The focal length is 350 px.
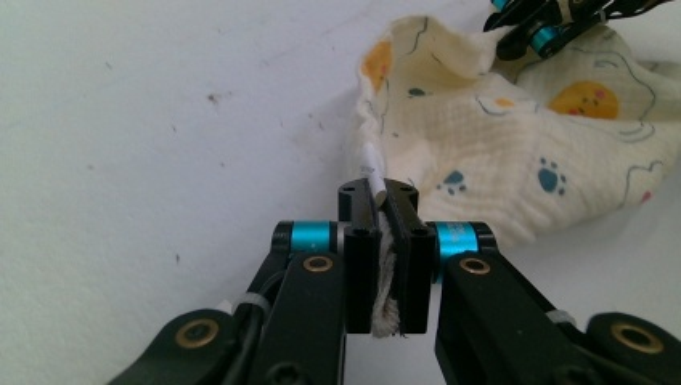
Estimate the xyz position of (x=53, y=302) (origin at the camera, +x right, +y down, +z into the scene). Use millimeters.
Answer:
(-102, 39, 122)

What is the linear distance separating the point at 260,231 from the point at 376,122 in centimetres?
6.8

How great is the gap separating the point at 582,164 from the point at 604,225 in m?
0.052

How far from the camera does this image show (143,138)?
16.4cm

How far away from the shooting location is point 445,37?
6.87 inches

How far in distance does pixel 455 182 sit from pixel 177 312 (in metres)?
0.126

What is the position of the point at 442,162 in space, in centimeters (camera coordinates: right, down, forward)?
(4.8, -1.4, 16.6)

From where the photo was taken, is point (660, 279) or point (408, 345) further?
point (660, 279)

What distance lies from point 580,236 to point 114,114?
0.243 meters

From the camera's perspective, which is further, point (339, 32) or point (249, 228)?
point (339, 32)

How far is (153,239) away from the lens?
0.140 meters

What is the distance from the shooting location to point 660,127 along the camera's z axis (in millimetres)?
174

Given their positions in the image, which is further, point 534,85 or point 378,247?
point 534,85

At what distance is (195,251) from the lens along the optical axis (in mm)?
140

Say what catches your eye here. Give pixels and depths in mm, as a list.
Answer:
- cloth (497, 151): 161 mm

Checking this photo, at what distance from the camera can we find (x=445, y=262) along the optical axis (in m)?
0.080

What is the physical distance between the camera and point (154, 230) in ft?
0.466

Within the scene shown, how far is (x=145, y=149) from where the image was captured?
161 mm
